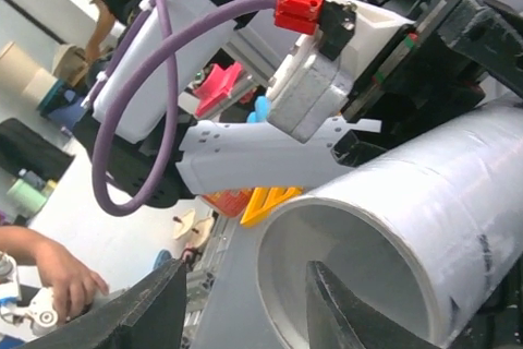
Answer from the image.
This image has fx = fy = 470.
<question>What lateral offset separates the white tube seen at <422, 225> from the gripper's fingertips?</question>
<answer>Should be 2.0 in to the right.</answer>
